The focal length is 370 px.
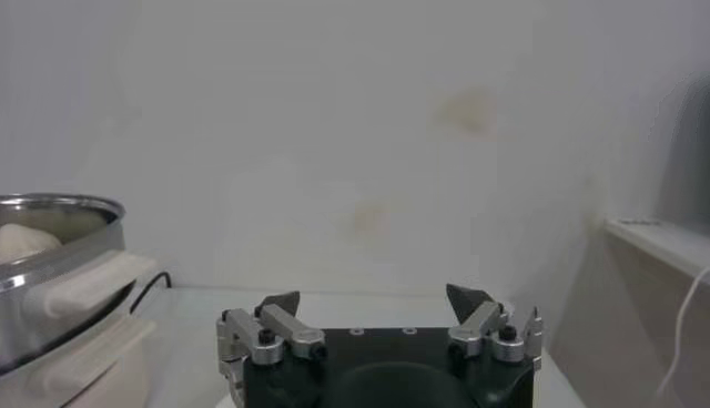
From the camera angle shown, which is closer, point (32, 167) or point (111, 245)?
point (111, 245)

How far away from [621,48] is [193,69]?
0.645 m

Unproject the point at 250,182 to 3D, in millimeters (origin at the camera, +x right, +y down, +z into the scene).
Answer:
(-179, -47, 607)

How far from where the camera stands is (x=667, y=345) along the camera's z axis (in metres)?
0.663

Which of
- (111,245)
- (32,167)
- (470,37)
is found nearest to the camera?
(111,245)

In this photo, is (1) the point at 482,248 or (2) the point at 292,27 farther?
(1) the point at 482,248

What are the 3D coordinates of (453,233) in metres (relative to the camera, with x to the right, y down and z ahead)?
(0.161, 0.038, 0.620)

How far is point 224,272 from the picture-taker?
2.145 ft

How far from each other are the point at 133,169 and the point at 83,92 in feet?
0.451

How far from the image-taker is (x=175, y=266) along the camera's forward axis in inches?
25.78

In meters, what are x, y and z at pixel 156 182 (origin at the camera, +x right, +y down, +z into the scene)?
(-0.340, -0.048, 0.615)

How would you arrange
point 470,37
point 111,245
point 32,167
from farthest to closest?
point 32,167, point 470,37, point 111,245

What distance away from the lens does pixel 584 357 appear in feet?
2.214

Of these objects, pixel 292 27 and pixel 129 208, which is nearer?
pixel 292 27

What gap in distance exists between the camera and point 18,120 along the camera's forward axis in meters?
0.600

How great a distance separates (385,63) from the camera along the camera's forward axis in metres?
0.550

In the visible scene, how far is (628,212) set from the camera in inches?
23.68

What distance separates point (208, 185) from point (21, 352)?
0.385 metres

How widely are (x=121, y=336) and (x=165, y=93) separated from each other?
16.01 inches

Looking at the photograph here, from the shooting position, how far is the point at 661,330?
0.656 metres

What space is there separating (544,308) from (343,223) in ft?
1.287

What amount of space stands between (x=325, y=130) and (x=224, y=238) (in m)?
0.259

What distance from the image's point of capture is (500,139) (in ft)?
1.888
